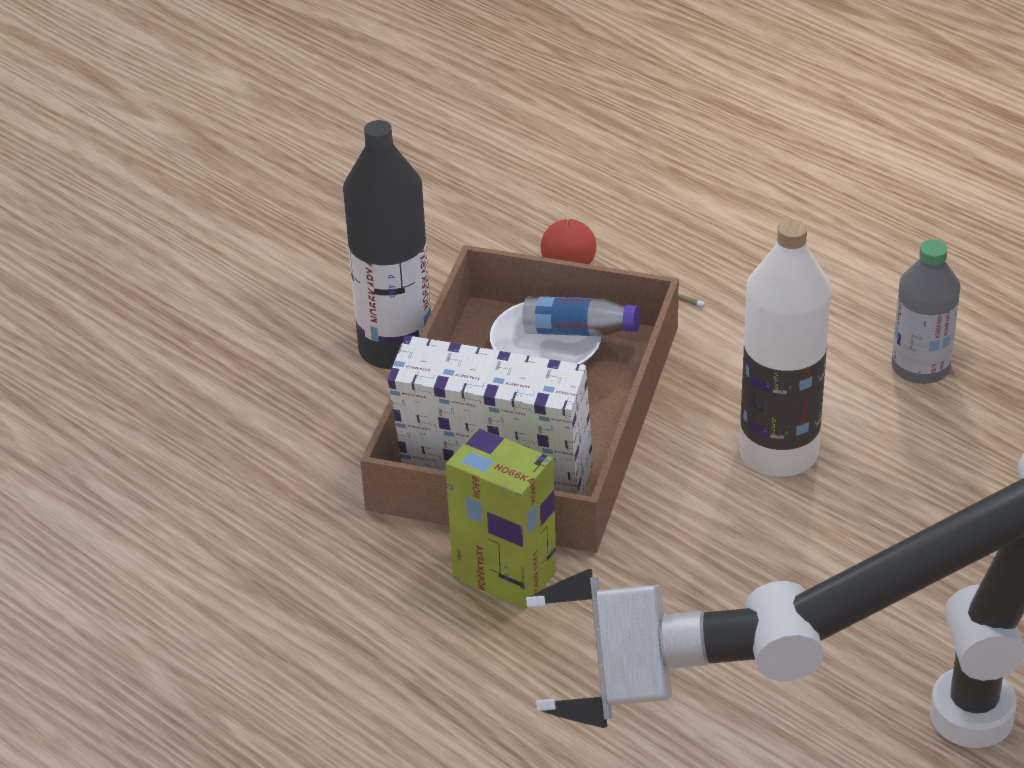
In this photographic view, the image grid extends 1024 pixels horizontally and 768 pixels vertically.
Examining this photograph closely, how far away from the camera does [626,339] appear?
9.192ft

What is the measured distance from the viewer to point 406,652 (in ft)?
8.043

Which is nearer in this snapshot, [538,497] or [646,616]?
[646,616]

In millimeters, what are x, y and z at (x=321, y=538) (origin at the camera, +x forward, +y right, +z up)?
(2577, -205, -166)

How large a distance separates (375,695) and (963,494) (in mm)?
682

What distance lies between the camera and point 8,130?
10.358 feet

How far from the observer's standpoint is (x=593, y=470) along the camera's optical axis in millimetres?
2639

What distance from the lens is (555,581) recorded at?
2520mm

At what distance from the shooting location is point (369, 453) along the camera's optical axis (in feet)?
8.415

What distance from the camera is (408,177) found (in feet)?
8.638

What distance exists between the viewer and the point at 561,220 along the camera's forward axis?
288.4 cm

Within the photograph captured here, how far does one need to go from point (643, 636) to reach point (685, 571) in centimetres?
33.2

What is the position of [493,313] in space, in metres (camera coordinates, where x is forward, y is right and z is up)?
(2.844, -0.022, 0.084)

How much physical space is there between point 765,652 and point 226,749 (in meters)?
0.562

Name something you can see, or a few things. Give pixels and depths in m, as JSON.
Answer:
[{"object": "box", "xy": [501, 517], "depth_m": 2.419}]

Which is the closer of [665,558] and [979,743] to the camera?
[979,743]

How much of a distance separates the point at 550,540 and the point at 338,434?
1.098 feet

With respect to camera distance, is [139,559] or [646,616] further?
[139,559]
